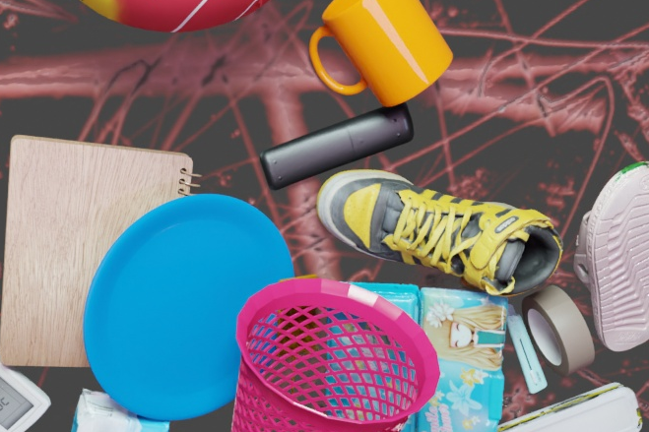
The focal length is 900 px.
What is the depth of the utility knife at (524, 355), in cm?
99.8
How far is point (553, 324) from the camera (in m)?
0.937
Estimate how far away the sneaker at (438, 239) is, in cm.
86.5
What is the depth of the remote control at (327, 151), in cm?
85.9
